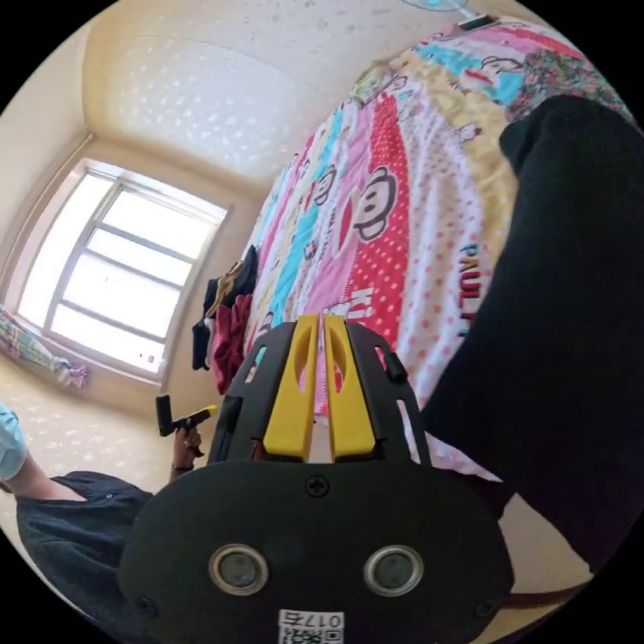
Prompt: 9.8 feet — is the spot at (150,416) closer than that to the camera? Answer in JSON.
Response: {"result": true}

Prompt: hey which is further back, the spot at (421,256) or the spot at (126,323)
Answer in JSON.
Response: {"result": "spot at (126,323)"}

Prompt: how far apart the spot at (150,416) and the spot at (326,240)
Measure in feet. Answer in JSON.
Response: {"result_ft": 6.6}

Prompt: Tell me whether the spot at (326,240) is closer to the camera than the spot at (235,326). Answer in JSON.
Response: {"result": true}

Prompt: Okay, the spot at (206,164) versus the spot at (261,233): which one's closer to the camera? Answer in JSON.
Response: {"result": "spot at (261,233)"}

